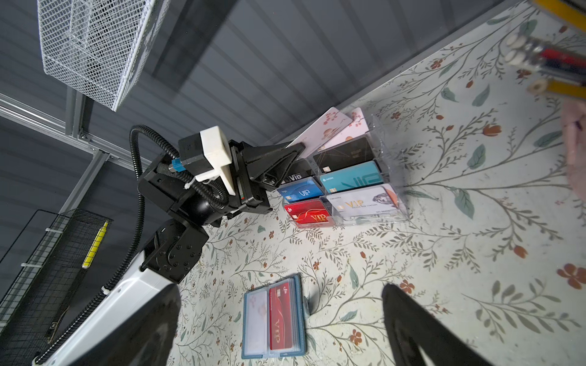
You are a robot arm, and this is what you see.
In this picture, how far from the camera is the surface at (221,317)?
48.0 centimeters
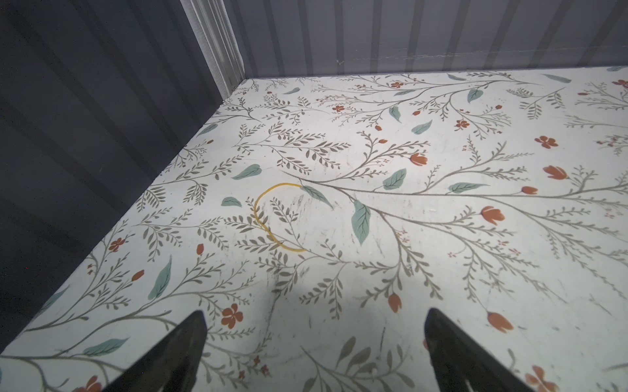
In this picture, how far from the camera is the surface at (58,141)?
21.3 centimeters
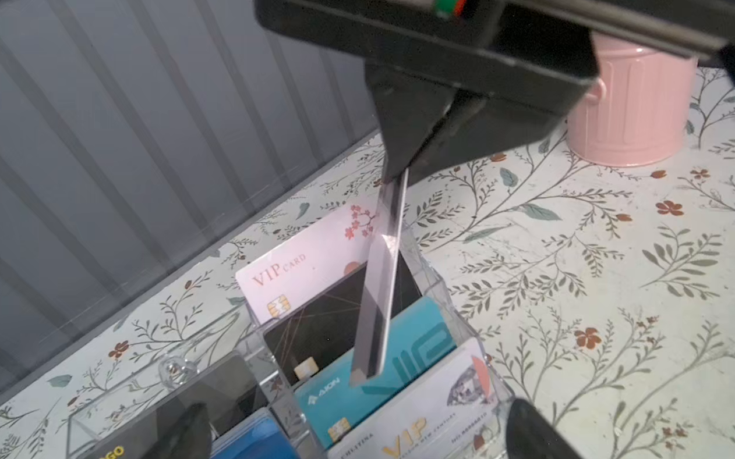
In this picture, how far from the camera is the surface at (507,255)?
31.8 centimeters
